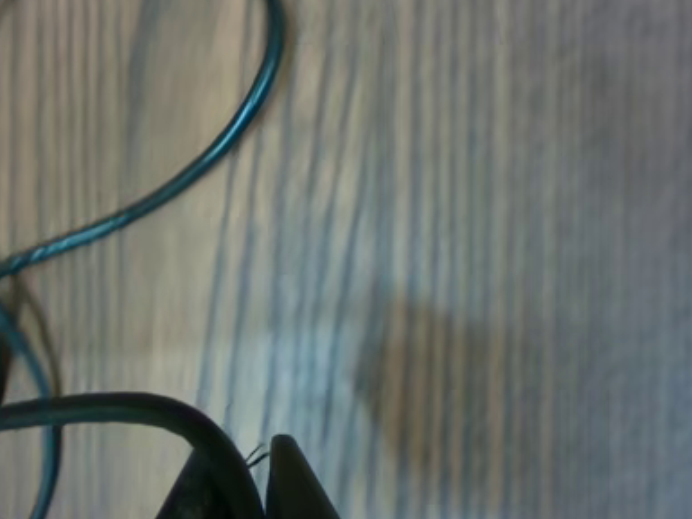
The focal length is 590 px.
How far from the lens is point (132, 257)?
166 mm

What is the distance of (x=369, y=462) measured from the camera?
150 millimetres

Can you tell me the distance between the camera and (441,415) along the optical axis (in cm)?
14.7

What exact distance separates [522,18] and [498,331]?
0.243 feet

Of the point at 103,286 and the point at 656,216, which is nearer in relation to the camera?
the point at 656,216

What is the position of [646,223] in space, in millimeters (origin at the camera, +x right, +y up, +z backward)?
(65, 8, -138)

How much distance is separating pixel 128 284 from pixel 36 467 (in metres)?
0.068

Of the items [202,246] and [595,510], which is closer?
[595,510]

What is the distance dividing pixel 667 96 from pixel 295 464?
0.375ft

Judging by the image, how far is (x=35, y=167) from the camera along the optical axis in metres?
0.174

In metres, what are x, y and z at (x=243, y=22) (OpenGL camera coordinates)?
(-0.029, 0.066, -0.159)

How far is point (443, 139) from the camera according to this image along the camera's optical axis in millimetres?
147

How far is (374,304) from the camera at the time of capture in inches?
5.93

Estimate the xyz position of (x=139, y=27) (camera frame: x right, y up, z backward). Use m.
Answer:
(-0.062, 0.069, -0.166)

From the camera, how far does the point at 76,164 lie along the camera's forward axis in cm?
17.1

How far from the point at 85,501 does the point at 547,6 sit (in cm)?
18.5

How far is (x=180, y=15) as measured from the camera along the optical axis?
163 mm

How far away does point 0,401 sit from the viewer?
0.579ft

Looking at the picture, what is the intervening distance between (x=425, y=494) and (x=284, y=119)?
0.335ft

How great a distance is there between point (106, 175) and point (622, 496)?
0.157 meters
